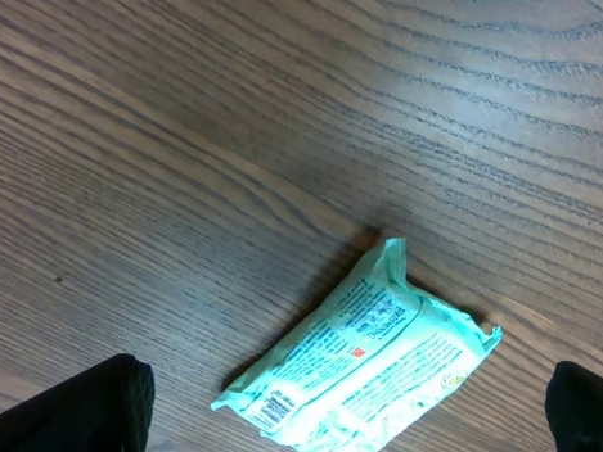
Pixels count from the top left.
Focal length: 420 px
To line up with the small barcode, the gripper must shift left.
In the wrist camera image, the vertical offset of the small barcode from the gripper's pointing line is 92 millimeters down.
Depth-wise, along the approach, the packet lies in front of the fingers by 69 millimeters.
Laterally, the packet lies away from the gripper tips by 6 millimeters right.
